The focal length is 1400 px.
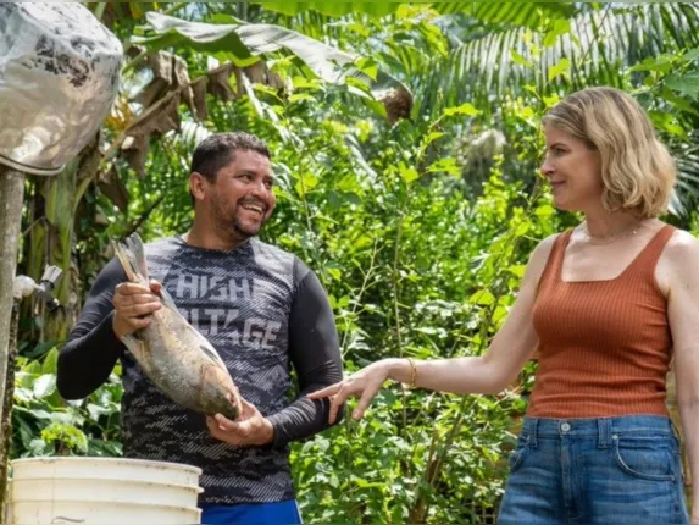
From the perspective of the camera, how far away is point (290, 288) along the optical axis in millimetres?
3165

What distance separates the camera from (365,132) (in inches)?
254

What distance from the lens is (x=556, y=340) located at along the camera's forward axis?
8.67 ft

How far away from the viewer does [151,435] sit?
303 cm

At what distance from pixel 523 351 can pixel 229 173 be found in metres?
0.81

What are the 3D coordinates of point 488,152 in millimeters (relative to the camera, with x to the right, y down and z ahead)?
(1647, -1308, 16653)

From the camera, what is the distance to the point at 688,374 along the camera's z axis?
2.57 m

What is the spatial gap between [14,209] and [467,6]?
12.2 ft

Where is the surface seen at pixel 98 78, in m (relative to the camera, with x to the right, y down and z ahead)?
(-0.53, -0.39, 2.98)

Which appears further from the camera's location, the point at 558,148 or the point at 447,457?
the point at 447,457

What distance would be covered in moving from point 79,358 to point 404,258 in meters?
2.92

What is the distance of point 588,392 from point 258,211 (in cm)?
96

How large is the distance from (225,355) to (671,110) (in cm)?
336

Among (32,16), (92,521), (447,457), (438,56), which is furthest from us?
(438,56)

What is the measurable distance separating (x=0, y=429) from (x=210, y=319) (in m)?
0.52

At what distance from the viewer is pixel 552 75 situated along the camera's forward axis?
4.68m

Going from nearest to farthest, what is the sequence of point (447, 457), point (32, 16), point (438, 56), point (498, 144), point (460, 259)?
point (32, 16), point (447, 457), point (460, 259), point (438, 56), point (498, 144)

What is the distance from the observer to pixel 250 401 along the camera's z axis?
3022mm

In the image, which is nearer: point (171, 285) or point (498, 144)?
point (171, 285)

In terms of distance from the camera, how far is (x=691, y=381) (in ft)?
8.45

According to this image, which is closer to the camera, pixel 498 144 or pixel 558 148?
pixel 558 148

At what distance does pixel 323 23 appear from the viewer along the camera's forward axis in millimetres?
7952

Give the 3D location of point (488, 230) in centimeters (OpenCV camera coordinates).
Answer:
(65, -15, 658)
